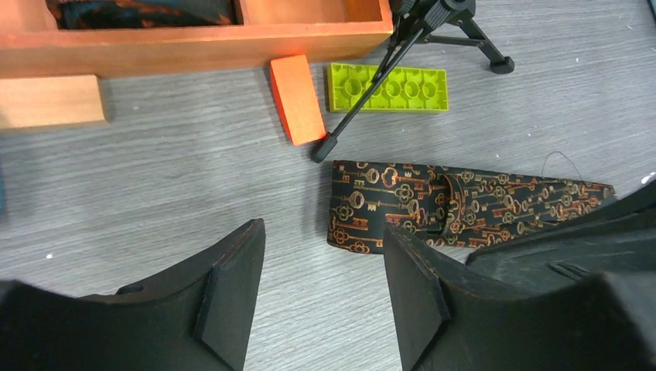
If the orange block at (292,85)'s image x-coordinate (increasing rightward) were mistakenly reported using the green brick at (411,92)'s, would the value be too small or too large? too large
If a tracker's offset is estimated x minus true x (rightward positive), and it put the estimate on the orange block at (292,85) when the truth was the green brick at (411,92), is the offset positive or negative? negative
